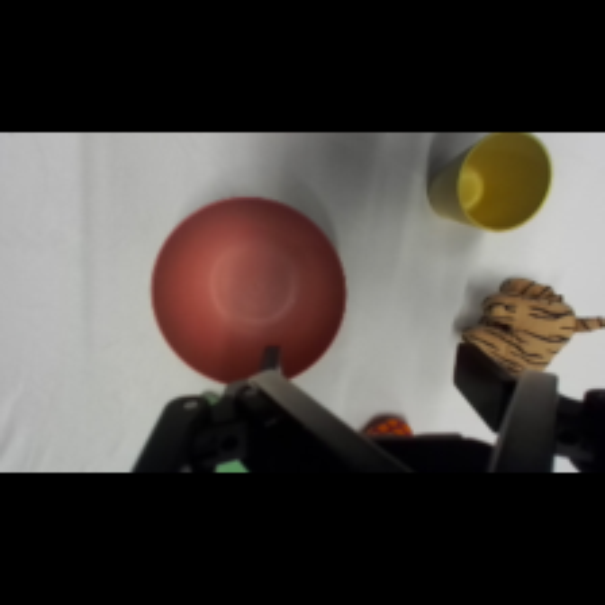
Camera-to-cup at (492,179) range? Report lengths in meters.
~0.324 m
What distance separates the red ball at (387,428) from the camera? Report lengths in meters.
~0.387 m
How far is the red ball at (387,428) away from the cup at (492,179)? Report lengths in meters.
~0.292 m
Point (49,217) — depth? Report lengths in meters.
~0.321 m
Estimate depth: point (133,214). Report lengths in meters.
~0.326 m
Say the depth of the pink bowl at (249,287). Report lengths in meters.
~0.347 m
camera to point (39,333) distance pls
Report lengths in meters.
~0.346 m
